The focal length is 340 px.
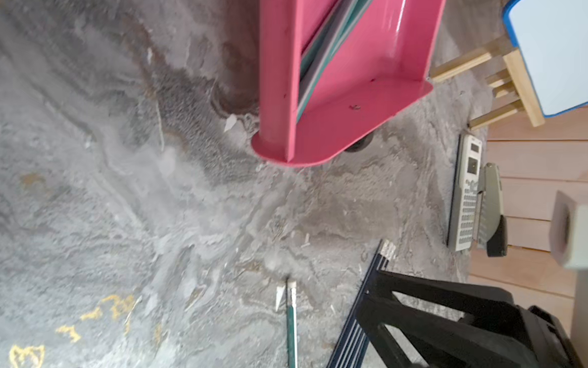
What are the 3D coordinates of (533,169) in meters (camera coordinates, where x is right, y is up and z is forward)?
(0.424, 0.024, 0.684)

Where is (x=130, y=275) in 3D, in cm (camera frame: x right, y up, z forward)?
(-8.7, -4.5, 16.7)

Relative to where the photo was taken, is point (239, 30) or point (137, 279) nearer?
point (137, 279)

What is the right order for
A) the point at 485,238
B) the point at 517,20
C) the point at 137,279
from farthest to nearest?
the point at 485,238 > the point at 517,20 > the point at 137,279

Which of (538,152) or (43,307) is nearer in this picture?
(43,307)

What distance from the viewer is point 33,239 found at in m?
0.13

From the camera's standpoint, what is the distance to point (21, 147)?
12.7 centimetres

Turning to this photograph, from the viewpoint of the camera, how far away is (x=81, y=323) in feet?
0.49

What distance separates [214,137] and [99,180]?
0.237ft

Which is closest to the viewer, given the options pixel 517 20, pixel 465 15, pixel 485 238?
pixel 517 20

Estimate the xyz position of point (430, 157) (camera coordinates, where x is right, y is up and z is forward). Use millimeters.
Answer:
(175, 32, 478)

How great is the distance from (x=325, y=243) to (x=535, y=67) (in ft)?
1.11

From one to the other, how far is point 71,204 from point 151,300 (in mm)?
66

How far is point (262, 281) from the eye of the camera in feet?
0.81

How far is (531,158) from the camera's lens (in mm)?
688

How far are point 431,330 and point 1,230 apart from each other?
8.28 inches

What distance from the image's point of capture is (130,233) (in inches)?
6.53

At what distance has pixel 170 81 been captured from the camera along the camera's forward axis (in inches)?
6.98

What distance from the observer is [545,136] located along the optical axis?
2.224 ft

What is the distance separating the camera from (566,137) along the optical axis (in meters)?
0.66

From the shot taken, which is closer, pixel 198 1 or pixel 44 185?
pixel 44 185

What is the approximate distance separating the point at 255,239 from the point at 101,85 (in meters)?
0.14

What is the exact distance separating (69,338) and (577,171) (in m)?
0.77
